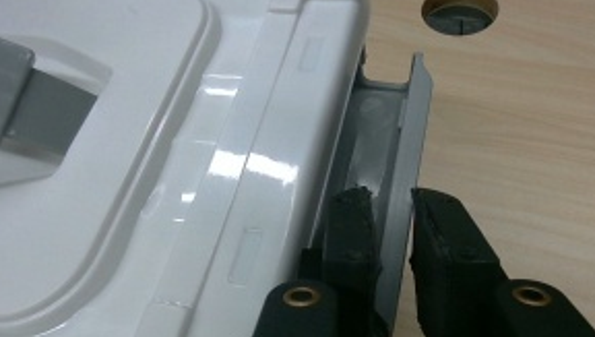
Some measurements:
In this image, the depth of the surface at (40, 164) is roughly 175mm.
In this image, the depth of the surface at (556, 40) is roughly 259mm.
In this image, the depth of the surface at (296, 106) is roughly 121mm.
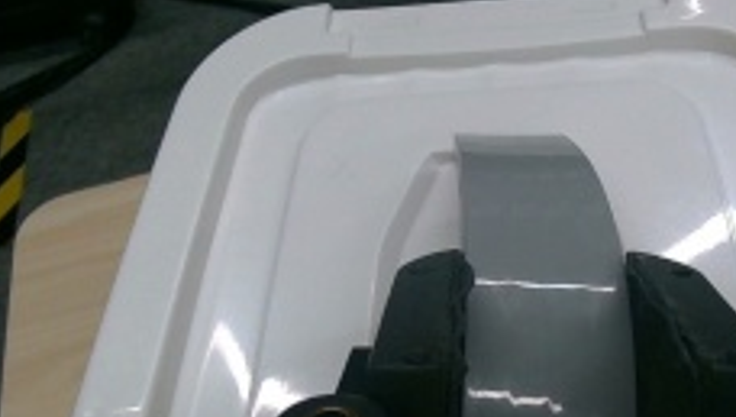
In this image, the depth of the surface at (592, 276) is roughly 106mm.
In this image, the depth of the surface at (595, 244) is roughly 114mm.
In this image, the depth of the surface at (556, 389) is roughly 93mm.
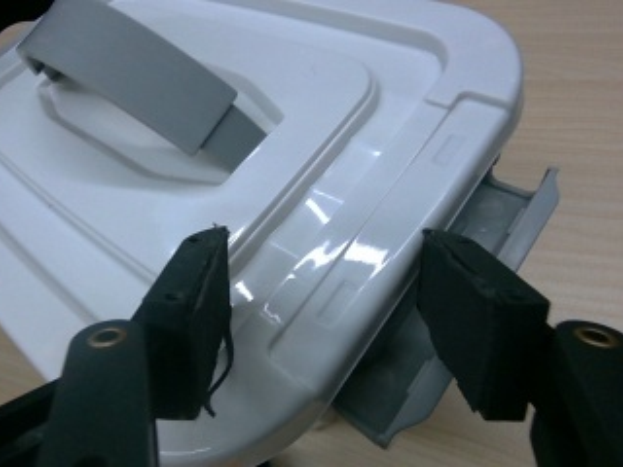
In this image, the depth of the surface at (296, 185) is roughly 148mm.
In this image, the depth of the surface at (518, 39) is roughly 326mm.
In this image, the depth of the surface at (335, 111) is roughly 170mm.
